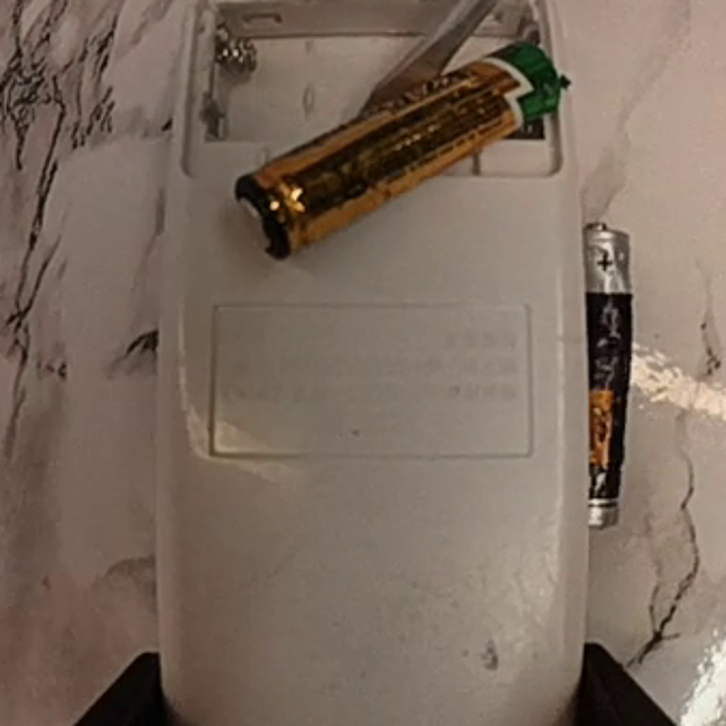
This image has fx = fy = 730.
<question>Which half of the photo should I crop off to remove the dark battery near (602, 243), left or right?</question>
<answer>right</answer>
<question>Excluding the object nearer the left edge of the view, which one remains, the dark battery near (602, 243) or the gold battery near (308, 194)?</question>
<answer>the dark battery</answer>
